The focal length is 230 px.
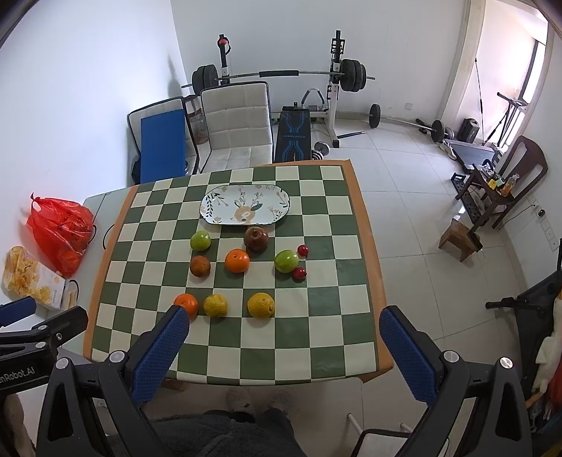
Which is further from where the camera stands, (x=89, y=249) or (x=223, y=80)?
(x=223, y=80)

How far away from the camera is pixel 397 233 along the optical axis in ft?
4.929

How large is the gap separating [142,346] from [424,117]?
10.795 ft

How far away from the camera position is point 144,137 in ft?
3.736

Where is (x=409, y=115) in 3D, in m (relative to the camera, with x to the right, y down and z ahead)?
(1.605, -1.451, 2.318)

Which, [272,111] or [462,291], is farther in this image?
[272,111]

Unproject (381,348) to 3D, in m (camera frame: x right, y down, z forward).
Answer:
(0.243, 0.284, 0.457)

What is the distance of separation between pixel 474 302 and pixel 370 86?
7.646 ft

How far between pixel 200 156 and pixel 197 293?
1.177 meters

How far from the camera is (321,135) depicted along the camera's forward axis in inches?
87.58

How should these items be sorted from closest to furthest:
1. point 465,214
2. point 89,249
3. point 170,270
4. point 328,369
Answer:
point 328,369
point 170,270
point 89,249
point 465,214

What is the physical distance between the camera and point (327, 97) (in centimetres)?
200.5

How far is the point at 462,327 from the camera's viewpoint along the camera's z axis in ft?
3.457

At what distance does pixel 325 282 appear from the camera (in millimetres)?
565

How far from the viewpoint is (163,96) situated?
5.086ft

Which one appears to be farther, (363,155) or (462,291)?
(363,155)

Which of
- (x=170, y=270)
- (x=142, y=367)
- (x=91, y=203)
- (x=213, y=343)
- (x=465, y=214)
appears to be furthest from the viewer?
(x=465, y=214)

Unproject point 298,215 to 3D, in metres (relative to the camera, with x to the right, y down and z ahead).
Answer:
(0.052, -0.040, 0.690)

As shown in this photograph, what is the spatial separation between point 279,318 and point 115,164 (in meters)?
1.263

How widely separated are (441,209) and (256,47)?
2264mm

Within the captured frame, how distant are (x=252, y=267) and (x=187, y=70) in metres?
2.362

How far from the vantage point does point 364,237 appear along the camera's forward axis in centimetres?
63.5

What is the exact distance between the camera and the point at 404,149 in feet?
6.888
